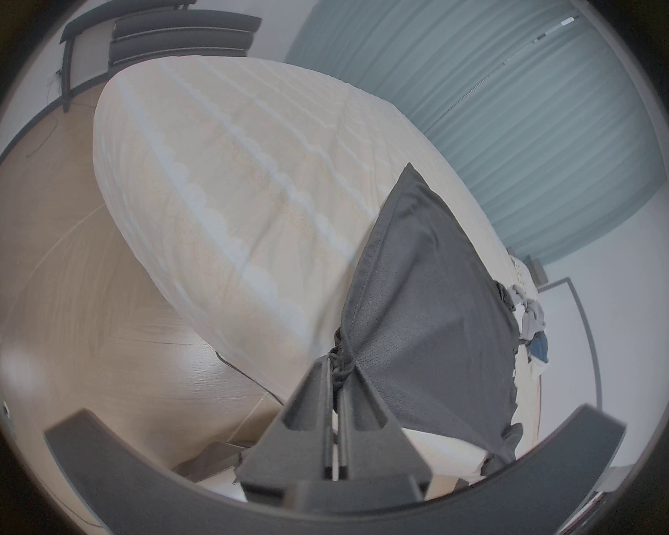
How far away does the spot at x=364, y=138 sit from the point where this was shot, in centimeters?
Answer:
Its depth is about 30.0 cm.
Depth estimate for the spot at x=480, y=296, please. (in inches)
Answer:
The spot at x=480, y=296 sits about 11.6 in away.
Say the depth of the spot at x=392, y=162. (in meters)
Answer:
It's 0.317 m away.
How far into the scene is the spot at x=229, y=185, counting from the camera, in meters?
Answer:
The spot at x=229, y=185 sits about 0.125 m away.
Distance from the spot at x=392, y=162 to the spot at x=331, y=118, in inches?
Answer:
Best guess: 5.6 in.
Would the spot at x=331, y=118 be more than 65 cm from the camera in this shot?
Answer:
no
